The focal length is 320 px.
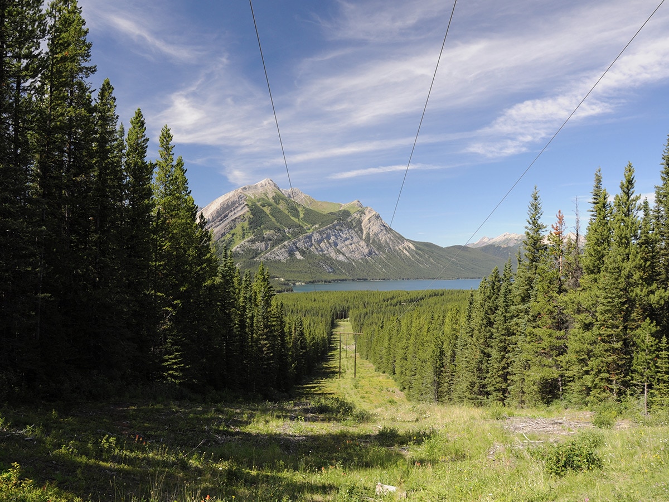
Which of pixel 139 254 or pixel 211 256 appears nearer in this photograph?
pixel 139 254

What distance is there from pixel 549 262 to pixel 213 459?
33.5m

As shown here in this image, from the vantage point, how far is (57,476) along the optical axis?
6.36 meters

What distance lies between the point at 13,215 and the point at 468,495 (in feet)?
58.9

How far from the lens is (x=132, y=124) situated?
2298 centimetres

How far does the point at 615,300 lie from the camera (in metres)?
22.0

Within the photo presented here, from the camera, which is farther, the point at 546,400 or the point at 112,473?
the point at 546,400

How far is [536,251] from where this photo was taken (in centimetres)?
3303

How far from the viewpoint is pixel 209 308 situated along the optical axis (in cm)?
2781

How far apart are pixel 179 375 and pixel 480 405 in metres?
36.2

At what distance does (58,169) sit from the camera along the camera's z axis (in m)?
15.7

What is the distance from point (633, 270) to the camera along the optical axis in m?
22.0

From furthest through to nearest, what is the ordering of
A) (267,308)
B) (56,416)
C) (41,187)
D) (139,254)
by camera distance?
(267,308), (139,254), (41,187), (56,416)

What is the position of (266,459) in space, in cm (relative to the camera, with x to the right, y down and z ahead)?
(-215, 662, 1001)

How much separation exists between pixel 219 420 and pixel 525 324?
101 feet

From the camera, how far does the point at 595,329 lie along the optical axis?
23188 mm

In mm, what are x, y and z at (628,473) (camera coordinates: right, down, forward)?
(6698, 5069, 7207)

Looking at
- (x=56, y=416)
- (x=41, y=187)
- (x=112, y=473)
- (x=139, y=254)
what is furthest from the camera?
(x=139, y=254)

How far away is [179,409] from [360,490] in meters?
11.6

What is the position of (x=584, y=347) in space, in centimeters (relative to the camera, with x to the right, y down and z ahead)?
(1907, 738, 2409)

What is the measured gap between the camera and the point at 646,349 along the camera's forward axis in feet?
67.7

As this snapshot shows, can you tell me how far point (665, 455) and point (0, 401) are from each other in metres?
20.0

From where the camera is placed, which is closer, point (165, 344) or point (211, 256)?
point (165, 344)
